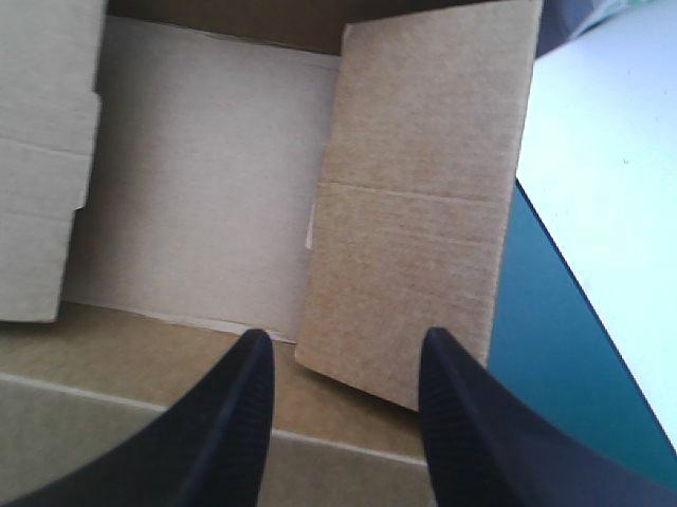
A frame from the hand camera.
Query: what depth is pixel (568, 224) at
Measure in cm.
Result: Maybe 31.1 centimeters.
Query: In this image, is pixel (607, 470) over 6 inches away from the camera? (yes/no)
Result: No.
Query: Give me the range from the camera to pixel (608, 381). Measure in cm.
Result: I'd say 30.6 centimeters.
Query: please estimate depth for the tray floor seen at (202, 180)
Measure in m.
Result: Approximately 0.321 meters.
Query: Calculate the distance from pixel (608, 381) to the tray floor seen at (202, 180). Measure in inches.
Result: Straight line: 10.6 inches.
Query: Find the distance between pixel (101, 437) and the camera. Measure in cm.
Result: 19.9 centimeters or so.
